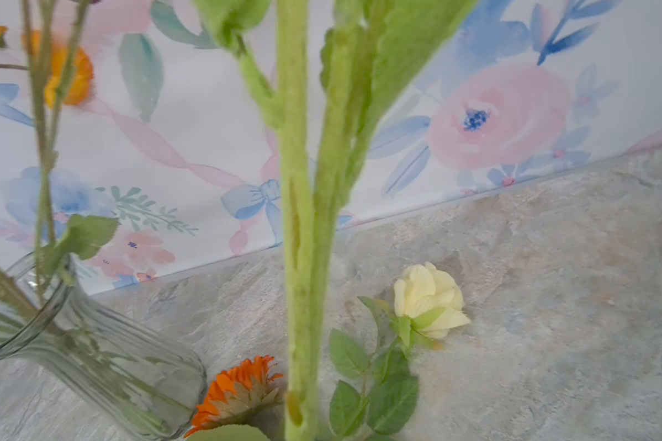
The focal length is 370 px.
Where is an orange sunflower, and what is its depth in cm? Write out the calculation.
Location: (241, 393)
Endpoints: (193, 418), (279, 373)
Size in pixels = sqrt((279 - 193)**2 + (418 - 373)**2) = 97 px
Physical size ~ 9.4 cm
Depth = focal length * physical size / size in pixels = 370 * 9.4 / 97 = 35.9 cm
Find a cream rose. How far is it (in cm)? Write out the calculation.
Location: (424, 289)
Endpoints: (408, 266), (445, 334)
Size in pixels = sqrt((445 - 408)**2 + (334 - 266)**2) = 77 px
Physical size ~ 7.4 cm
Depth = focal length * physical size / size in pixels = 370 * 7.4 / 77 = 35.6 cm
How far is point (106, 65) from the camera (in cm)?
38.6
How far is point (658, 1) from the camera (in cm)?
32.4
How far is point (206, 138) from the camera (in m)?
0.446
